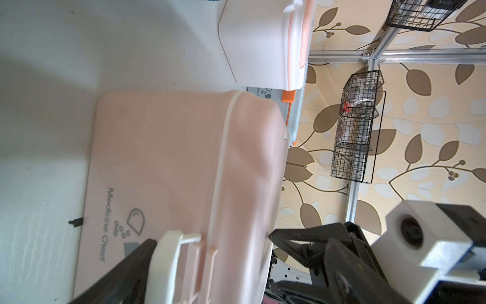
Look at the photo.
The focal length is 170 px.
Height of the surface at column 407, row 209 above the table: 10.0 inches
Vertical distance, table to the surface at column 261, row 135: 5.8 inches
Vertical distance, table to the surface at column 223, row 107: 4.7 inches
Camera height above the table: 6.7 inches
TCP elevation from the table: 5.8 inches
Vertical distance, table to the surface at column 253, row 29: 2.7 inches
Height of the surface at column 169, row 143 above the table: 3.4 inches
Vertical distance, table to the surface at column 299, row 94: 5.7 inches
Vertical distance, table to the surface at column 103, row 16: 0.0 inches
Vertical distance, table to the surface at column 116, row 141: 1.3 inches
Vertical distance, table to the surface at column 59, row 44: 0.0 inches
